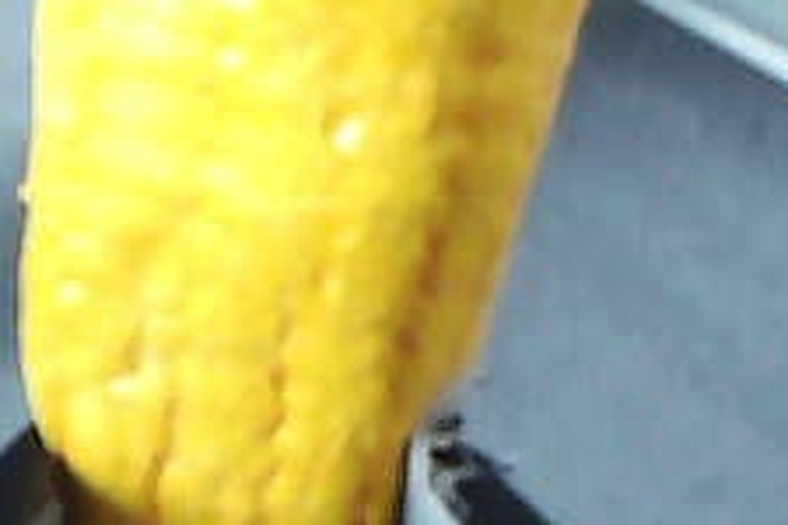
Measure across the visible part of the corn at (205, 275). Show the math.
Real span ≈ 3.6 cm
Opposite edges: (24, 251), (485, 314)
Span in the image = sqrt((485 - 24)^2 + (314 - 251)^2) = 465 px
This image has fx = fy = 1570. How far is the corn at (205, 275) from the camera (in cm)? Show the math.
Depth = focal length * real span / span in the image = 1570 * 3.6 / 465 = 12.2 cm
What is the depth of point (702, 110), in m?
0.51
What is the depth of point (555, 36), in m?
0.11
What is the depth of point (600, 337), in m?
0.48
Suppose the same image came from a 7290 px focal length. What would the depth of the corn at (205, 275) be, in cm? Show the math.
Depth = focal length * real span / span in the image = 7290 * 3.6 / 465 = 56.4 cm
